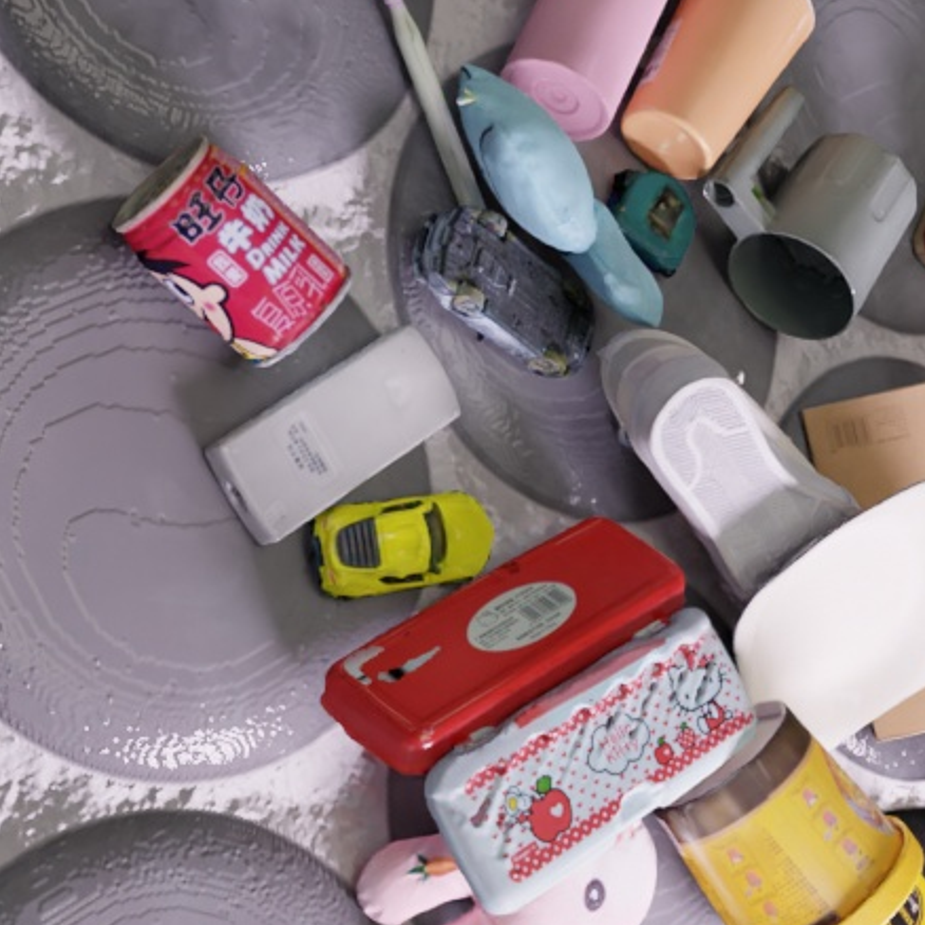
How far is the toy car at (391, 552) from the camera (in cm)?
97.1
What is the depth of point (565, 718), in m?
0.934
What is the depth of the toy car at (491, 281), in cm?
103.1
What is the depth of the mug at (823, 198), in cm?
115.8
